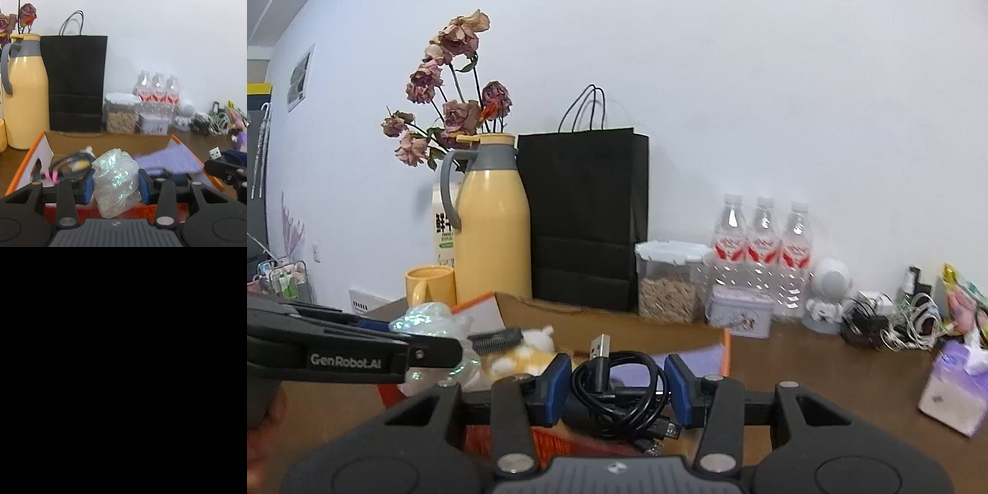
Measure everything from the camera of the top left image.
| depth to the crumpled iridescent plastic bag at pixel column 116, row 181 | 13.1 centimetres. |
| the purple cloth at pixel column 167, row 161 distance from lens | 31.5 centimetres. |
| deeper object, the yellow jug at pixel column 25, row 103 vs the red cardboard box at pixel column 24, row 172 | The yellow jug. |
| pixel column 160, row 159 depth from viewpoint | 33.0 centimetres. |
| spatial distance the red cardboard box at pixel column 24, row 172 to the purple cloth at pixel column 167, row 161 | 26.2 centimetres. |
